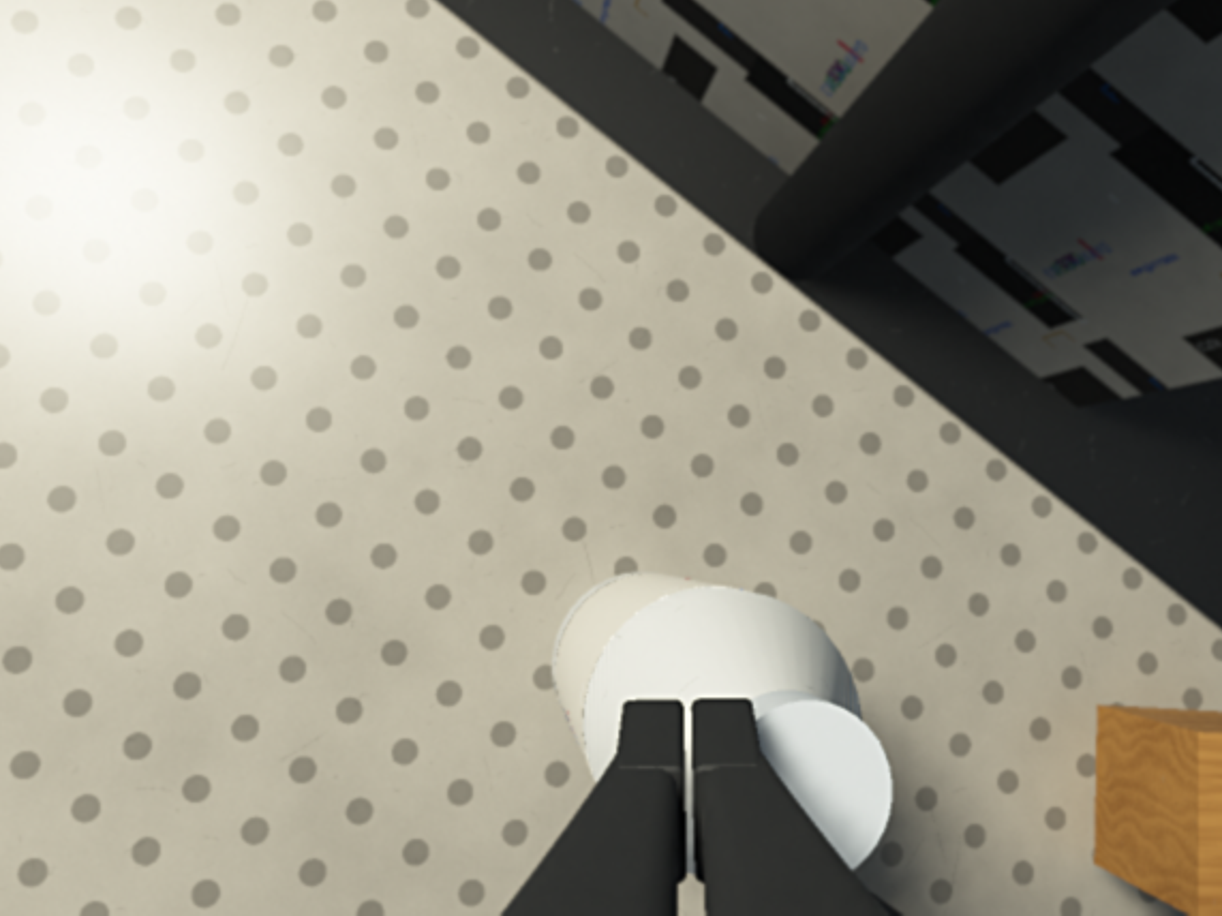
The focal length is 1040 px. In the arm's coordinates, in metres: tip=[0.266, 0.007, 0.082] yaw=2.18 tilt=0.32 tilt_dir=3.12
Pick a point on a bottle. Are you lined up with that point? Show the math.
Bottle: pixel (726, 662)
Spot straight below the gripper: (646, 705)
Error right in the image ≈ 0.014 m
Error up in the image ≈ 0.008 m
Image right, in the arm's axes = (cos(yaw), sin(yaw)) = (cos(2.18), sin(2.18)) = (-0.572, 0.820)
Image up, in the arm's axes = (-sin(yaw), cos(yaw)) = (-0.820, -0.572)
Move = error right * image right + error up * image up = 0.014 * (-0.572, 0.820) + 0.008 * (-0.820, -0.572) = (-0.015, 0.007) m
New position = tip + move = (0.266, 0.007) + (-0.015, 0.007) = (0.251, 0.014) m
Length of the move = sqrt((-0.015)^2 + 0.007^2) = 0.017 m
Lined up (within 0.02 m)? 0.017 < 0.02, so yes
